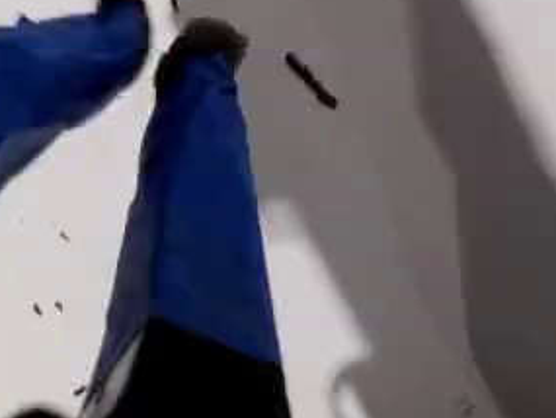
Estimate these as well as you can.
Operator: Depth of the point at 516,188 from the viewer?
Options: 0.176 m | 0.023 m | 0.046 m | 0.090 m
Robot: 0.176 m
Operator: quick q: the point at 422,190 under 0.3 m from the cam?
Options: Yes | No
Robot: Yes
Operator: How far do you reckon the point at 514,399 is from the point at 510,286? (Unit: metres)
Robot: 0.023 m.
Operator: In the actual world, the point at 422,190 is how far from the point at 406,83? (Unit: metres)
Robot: 0.021 m.
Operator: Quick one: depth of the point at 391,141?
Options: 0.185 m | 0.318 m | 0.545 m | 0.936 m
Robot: 0.185 m
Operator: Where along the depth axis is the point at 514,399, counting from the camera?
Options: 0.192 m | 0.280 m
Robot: 0.192 m
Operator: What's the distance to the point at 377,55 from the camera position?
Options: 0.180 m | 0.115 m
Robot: 0.180 m
